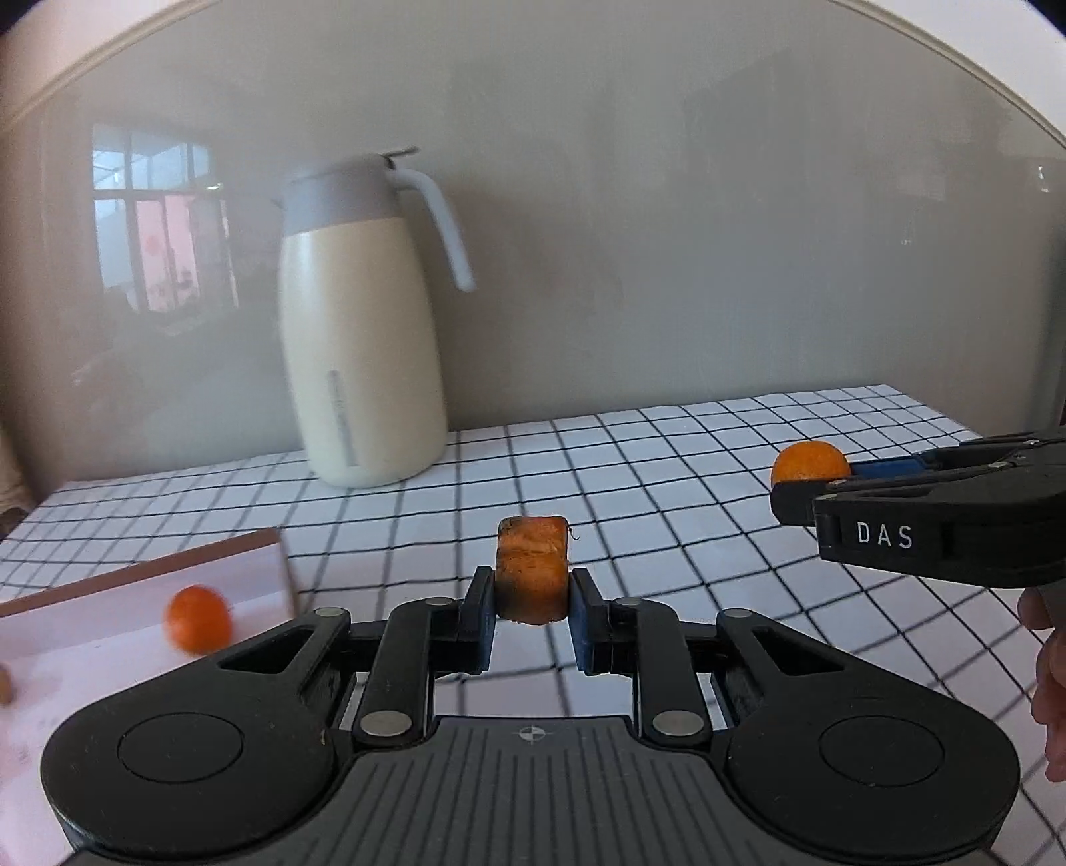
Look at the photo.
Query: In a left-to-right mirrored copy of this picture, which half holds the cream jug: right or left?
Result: right
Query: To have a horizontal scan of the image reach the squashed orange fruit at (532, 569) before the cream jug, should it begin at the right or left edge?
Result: right
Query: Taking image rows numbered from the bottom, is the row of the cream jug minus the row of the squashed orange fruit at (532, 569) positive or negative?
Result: positive
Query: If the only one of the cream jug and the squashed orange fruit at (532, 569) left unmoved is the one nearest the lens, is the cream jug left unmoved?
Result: no
